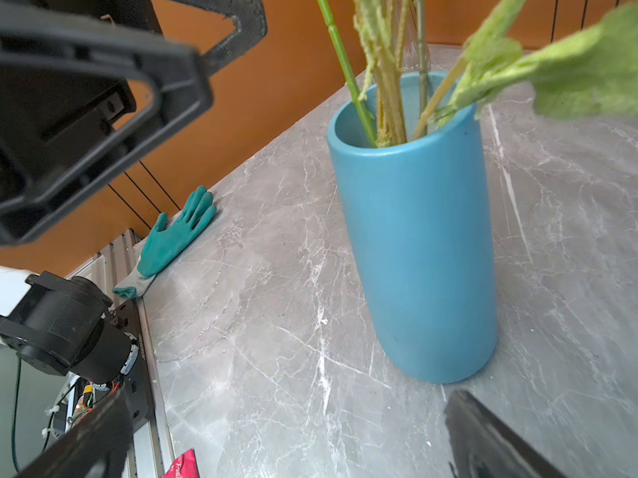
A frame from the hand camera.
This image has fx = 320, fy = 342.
[request] Looking at this photo, what's the depth of the point at 462,468, in cm? Roughly is fine.
[reply] 9cm
[request] Between the point at 399,144 and the point at 86,451, which is at greater depth?
[reply] the point at 399,144
[request] Estimate how far from the lens the point at 253,375 is. (in cm) Roughly is fine.
[reply] 34cm
[request] How far back from the point at 494,423 is the point at 442,191 along the optical axis, in cm? Roughly is fine.
[reply] 7cm
